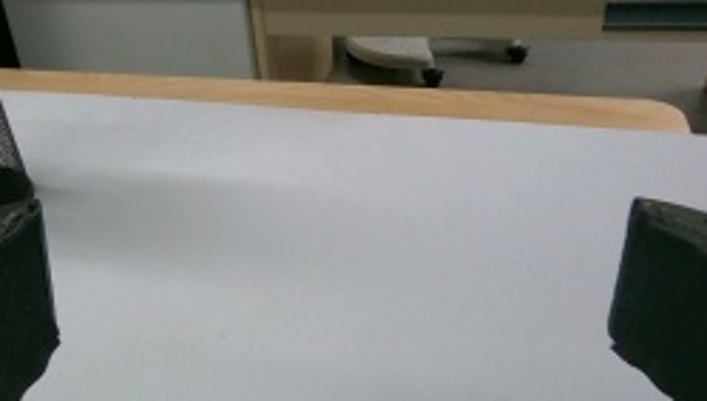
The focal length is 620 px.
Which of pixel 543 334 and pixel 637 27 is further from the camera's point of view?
pixel 637 27

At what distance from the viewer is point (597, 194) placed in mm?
333

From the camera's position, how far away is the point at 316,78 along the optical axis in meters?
1.98

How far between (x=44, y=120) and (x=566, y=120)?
0.39 metres

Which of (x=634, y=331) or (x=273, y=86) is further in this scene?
(x=273, y=86)

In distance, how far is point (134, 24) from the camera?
5.215 feet

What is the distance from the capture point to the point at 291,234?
315 mm

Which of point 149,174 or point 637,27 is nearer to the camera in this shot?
point 149,174

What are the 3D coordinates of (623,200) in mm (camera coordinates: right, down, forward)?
(134, 0, 329)

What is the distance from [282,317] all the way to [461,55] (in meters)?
2.05

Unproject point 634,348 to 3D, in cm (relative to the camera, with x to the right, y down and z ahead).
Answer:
(4.1, 2.2, 9.6)

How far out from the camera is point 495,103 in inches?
19.02

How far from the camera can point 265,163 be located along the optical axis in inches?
14.94

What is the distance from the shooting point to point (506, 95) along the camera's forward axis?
496mm

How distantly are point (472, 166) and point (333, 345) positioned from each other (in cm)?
15.7

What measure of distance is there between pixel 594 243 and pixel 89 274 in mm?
240

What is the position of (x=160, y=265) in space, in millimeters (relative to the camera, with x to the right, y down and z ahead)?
(-95, 32, 295)

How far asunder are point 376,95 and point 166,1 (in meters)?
1.22

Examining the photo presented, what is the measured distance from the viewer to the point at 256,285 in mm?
281

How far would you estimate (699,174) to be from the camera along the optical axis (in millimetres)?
346

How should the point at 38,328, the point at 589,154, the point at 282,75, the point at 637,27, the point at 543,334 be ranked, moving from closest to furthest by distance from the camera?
the point at 38,328 → the point at 543,334 → the point at 589,154 → the point at 637,27 → the point at 282,75

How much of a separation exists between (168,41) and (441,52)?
1.02 m

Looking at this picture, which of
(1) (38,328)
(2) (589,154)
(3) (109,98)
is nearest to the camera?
(1) (38,328)
